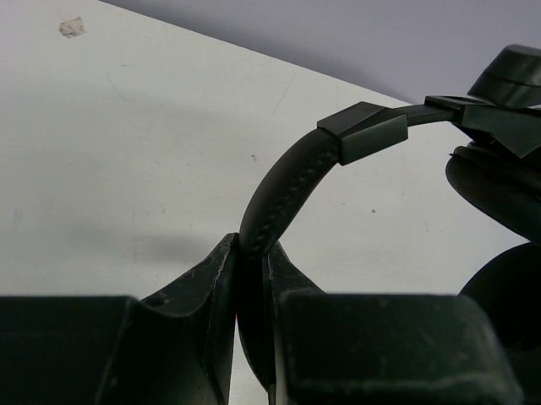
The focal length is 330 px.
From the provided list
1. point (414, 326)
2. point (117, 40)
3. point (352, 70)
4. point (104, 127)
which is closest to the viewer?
point (414, 326)

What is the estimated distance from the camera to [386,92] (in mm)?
576

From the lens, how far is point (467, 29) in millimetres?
439

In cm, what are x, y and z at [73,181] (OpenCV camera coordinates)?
(-20.4, -2.6, 35.2)

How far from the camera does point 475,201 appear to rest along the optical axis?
130 millimetres

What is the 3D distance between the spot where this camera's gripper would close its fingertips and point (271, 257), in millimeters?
36

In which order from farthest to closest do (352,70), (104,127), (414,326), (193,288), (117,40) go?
(352,70)
(117,40)
(104,127)
(193,288)
(414,326)

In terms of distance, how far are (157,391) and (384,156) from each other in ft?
1.749

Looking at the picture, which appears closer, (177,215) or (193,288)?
(193,288)

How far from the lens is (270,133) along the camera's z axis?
0.457m

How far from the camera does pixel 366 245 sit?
47.8 centimetres

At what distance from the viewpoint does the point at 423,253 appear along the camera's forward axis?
515mm

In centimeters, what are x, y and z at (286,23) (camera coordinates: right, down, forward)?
(3.0, -25.0, 45.0)

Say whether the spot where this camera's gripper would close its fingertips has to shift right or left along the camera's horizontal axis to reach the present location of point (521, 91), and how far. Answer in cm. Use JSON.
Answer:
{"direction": "right", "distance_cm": 9.5}

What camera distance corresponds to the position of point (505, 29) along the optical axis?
437 mm

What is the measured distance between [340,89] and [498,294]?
43.2cm

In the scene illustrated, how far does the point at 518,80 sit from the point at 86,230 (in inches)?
14.44

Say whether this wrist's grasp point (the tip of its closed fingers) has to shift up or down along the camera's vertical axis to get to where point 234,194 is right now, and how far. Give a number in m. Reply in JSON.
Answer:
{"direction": "up", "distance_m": 0.031}

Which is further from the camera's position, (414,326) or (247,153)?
(247,153)

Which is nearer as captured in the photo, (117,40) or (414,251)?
(117,40)

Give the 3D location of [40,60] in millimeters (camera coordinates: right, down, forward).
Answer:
(-249, -162, 365)

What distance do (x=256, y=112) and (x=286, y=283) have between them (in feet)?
1.296

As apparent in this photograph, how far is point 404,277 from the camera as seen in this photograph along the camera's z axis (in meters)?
0.491

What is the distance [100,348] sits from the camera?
0.033 m

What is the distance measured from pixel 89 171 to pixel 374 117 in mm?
338

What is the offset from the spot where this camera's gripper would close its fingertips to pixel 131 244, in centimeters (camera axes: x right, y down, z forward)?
(-13.9, 2.5, 21.1)

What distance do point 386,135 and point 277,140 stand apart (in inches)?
14.02
